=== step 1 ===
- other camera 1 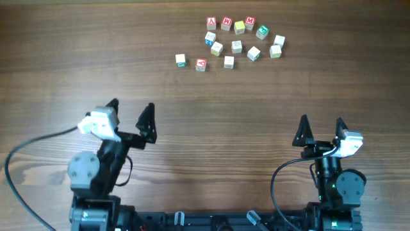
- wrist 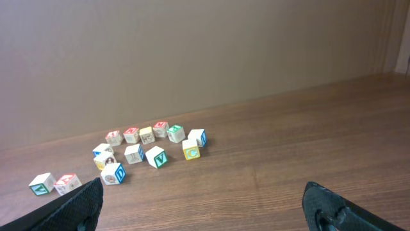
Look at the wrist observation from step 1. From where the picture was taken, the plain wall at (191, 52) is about 56 cm away.
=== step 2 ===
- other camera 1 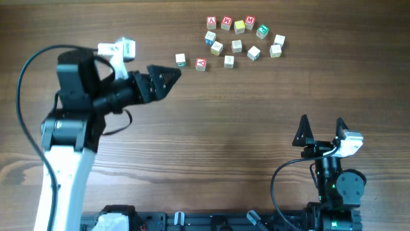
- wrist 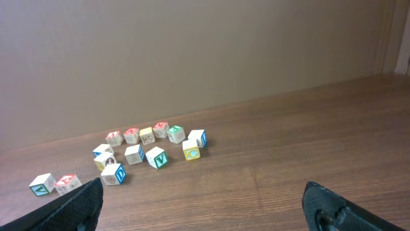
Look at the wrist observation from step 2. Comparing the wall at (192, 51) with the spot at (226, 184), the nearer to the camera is the spot at (226, 184).
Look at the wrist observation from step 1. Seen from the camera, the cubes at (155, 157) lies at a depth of 42 cm.
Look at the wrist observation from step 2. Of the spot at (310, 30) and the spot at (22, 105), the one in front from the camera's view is the spot at (310, 30).
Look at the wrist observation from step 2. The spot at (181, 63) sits 57 cm from the camera.
